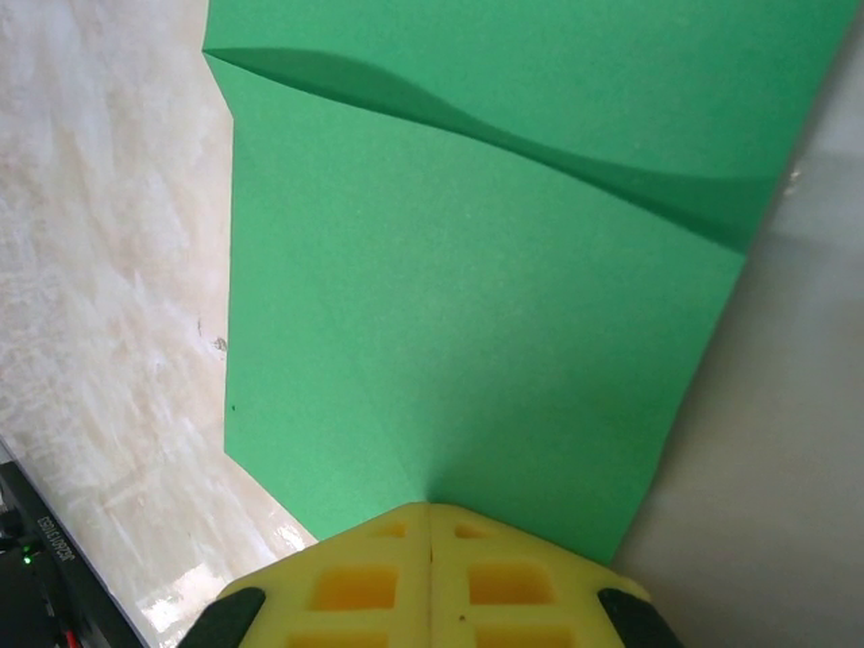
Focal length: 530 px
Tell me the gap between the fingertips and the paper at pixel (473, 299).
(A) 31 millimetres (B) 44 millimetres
B
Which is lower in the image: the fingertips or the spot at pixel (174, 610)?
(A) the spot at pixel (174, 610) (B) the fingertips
A
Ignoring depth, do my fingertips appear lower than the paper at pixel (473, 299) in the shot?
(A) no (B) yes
B
